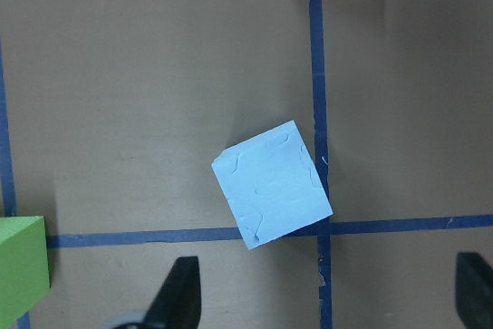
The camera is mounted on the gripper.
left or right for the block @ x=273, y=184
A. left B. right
A.
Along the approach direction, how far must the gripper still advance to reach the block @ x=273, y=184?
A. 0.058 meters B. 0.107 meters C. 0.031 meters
B.
